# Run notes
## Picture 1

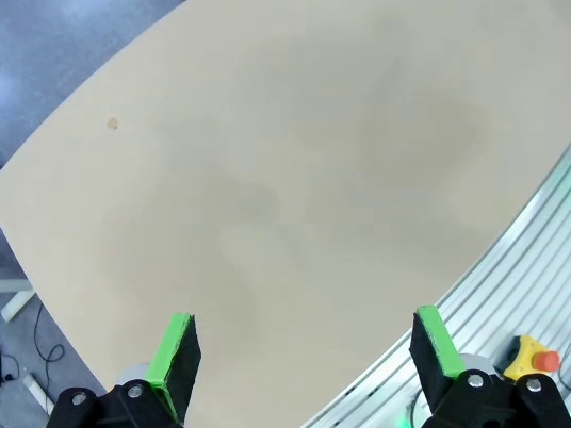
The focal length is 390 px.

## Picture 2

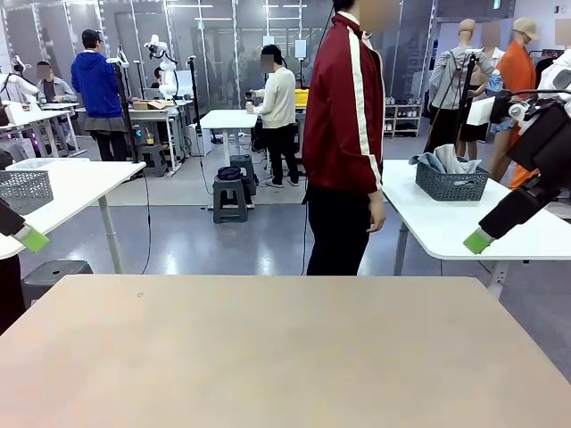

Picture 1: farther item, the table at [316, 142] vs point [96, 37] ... Point [96, 37]
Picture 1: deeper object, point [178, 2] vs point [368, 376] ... Point [178, 2]
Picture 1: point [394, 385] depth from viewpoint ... 60.3 cm
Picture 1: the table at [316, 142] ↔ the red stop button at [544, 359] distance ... 51.8 cm
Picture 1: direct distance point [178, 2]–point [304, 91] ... 138.7 cm
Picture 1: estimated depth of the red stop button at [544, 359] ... 51.5 cm
